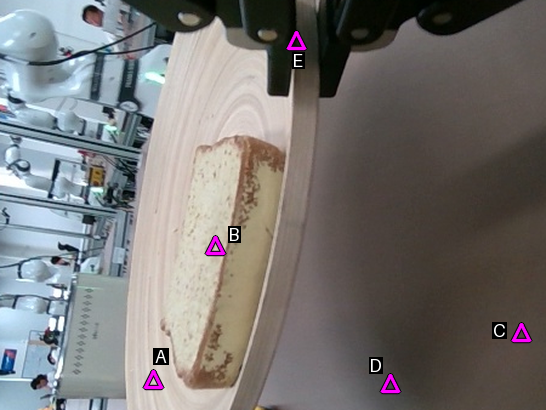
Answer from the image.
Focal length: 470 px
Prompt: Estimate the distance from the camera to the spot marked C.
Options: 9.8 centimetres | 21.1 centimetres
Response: 21.1 centimetres

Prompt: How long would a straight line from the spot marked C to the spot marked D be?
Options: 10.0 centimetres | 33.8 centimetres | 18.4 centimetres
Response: 10.0 centimetres

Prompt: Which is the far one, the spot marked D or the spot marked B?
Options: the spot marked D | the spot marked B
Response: the spot marked D

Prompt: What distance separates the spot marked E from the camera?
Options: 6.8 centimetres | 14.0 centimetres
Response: 14.0 centimetres

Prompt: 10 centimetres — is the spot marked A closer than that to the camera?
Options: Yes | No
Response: No

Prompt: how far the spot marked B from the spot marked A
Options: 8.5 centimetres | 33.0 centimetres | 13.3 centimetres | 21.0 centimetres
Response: 13.3 centimetres

